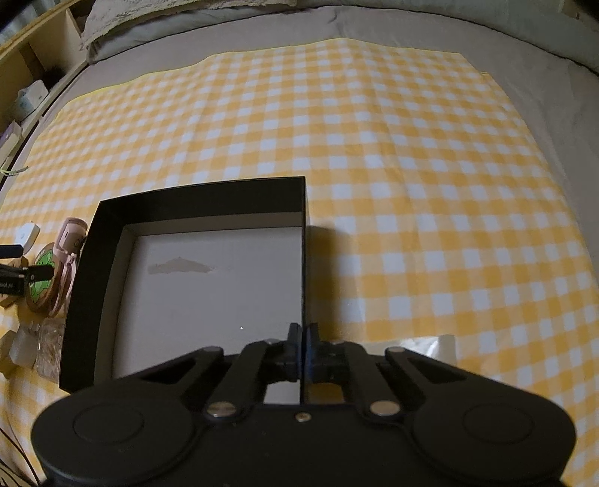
<question>Along the viewing direction, how far away is the surface at (254,266)?</question>
<answer>20.4 cm</answer>
<question>Does the gap between the lens and the black open box at (195,199) exceed 9 cm? Write "not visible" for anything that's not in the picture.</question>
<answer>yes</answer>
